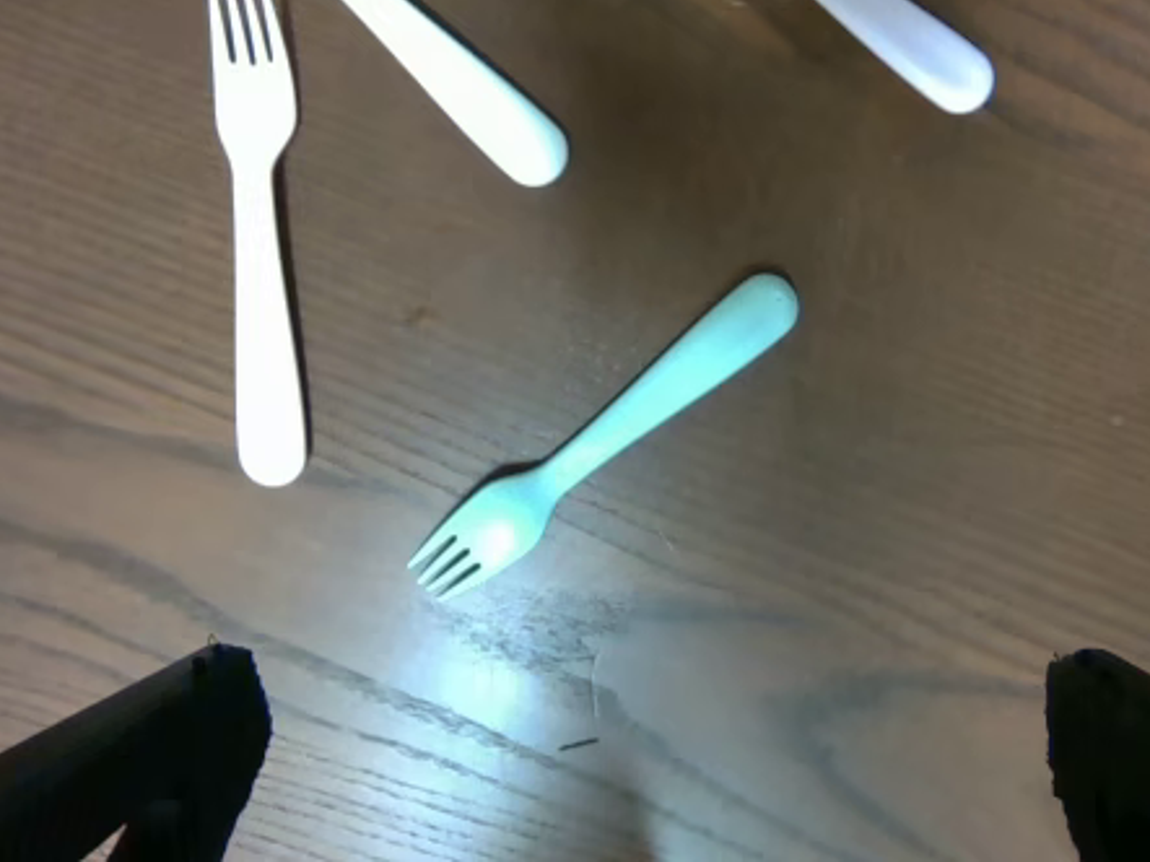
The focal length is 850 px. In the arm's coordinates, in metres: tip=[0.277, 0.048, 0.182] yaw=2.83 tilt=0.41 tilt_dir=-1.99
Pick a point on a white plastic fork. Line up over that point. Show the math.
White plastic fork: at (491, 533)
Spot straight below the gripper: (615, 467)
Error right in the picture ≈ -0.041 m
Error up in the picture ≈ -0.020 m
Picture right, in the arm's axes = (cos(yaw), sin(yaw)) = (cos(2.83), sin(2.83)) = (-0.952, 0.307)
Picture up, in the arm's axes = (-sin(yaw), cos(yaw)) = (-0.307, -0.952)
Move = error right * picture right + error up * picture up = -0.041 * (-0.952, 0.307) + (-0.020) * (-0.307, -0.952) = (0.045, 0.006) m
New position = tip + move = (0.277, 0.048) + (0.045, 0.006) = (0.322, 0.054) m
Distance to move = sqrt(0.045^2 + 0.006^2) = 0.045 m
Lined up before the move (within 0.02 m)? 0.045 >= 0.02, so no
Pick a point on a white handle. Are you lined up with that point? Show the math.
White handle: at (751, 318)
Spot straight below the gripper: (615, 467)
Error right in the picture ≈ 0.045 m
Error up in the picture ≈ 0.051 m
Picture right, in the arm's axes = (cos(yaw), sin(yaw)) = (cos(2.83), sin(2.83)) = (-0.952, 0.307)
Picture up, in the arm's axes = (-sin(yaw), cos(yaw)) = (-0.307, -0.952)
Move = error right * picture right + error up * picture up = 0.045 * (-0.952, 0.307) + 0.051 * (-0.307, -0.952) = (-0.058, -0.035) m
New position = tip + move = (0.277, 0.048) + (-0.058, -0.035) = (0.219, 0.013) m
Distance to move = sqrt((-0.058)^2 + (-0.035)^2) = 0.068 m
Lined up (within 0.02 m)? 0.068 >= 0.02, so no
